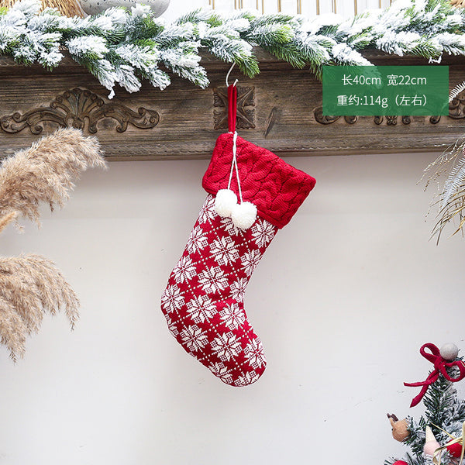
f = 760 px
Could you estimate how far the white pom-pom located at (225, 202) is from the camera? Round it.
120 centimeters

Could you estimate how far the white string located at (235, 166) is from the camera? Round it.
123 centimeters

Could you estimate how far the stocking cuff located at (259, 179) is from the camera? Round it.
123 centimeters

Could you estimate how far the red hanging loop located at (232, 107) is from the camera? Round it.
125 centimeters

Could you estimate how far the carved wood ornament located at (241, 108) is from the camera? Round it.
127 centimeters

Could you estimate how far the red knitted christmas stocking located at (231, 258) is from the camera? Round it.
122 centimeters

